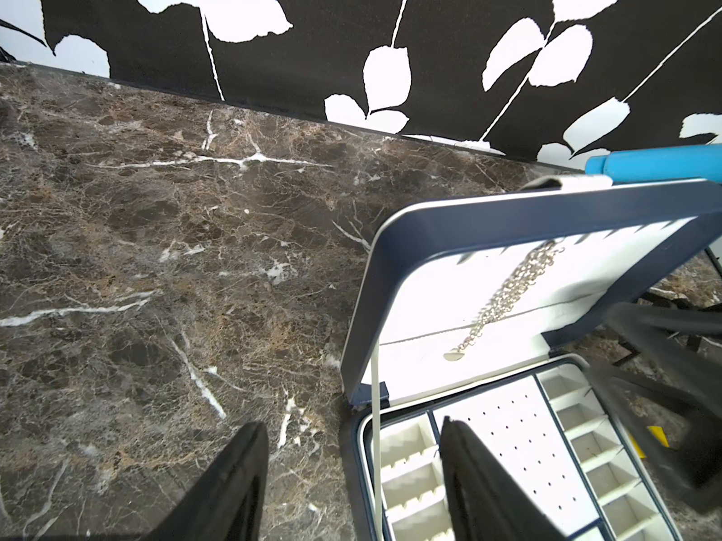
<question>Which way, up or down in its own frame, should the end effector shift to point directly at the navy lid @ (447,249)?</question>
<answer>Up</answer>
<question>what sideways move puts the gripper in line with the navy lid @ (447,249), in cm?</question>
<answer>Right: 4.0 cm</answer>
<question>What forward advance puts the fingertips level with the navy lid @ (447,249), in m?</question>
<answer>About 0.055 m</answer>
